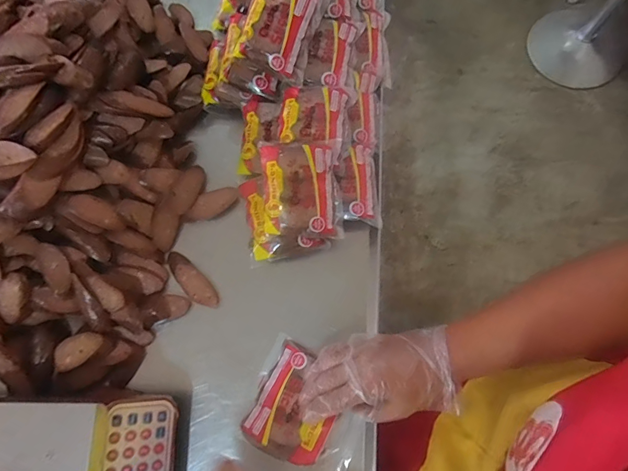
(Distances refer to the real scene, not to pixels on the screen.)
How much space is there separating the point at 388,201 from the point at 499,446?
108.8cm

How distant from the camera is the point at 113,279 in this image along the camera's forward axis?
0.579 metres

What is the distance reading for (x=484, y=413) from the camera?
0.539m

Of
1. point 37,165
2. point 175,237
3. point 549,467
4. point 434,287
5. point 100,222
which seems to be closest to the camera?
point 549,467

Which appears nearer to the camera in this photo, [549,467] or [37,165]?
[549,467]

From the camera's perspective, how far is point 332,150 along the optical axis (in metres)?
0.571

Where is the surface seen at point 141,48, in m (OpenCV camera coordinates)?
(-0.300, -0.325, 0.683)

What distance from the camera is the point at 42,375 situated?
54.5 centimetres

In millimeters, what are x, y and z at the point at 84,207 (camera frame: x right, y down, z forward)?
(-321, -39, 548)

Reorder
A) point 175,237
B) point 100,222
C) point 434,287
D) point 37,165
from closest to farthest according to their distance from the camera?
point 37,165
point 100,222
point 175,237
point 434,287

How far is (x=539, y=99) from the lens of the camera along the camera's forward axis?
1.623 metres

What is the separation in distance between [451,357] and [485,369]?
41mm

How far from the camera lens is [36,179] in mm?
505

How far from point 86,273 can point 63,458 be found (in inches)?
9.03

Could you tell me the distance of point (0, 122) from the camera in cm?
50.7

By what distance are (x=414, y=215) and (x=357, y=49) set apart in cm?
90.3

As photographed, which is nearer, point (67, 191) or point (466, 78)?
point (67, 191)

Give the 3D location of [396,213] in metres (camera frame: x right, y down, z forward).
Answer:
(0.310, -0.083, 1.469)

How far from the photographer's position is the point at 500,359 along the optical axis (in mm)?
465

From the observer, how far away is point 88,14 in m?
0.574

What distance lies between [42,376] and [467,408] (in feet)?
1.974

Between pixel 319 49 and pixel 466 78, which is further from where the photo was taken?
pixel 466 78

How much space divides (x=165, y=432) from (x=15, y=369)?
0.226m
